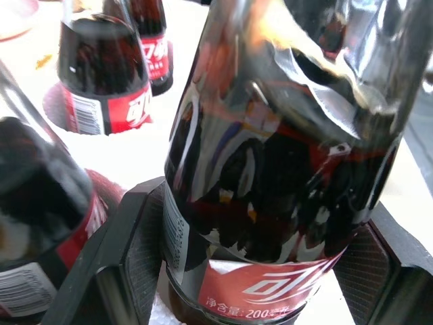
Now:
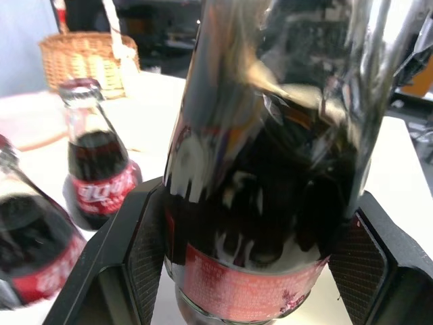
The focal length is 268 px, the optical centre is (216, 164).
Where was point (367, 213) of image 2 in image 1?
on the gripper
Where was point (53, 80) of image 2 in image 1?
out of view
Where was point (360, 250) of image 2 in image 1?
on the gripper
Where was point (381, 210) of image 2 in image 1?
on the gripper
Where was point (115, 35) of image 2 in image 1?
out of view
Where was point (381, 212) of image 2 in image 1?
on the gripper
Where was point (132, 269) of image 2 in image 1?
on the gripper
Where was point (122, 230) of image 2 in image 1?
on the gripper
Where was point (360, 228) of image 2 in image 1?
on the gripper
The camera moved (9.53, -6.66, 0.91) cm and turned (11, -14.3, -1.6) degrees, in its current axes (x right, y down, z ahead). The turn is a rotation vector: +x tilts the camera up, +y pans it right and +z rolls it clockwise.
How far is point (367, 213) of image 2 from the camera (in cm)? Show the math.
In image 1: it moves with the camera, so can't triangulate
Estimated depth ≈ 7.0 cm
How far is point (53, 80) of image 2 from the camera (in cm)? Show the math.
In image 1: out of view, so can't triangulate
Estimated depth ≈ 57.5 cm
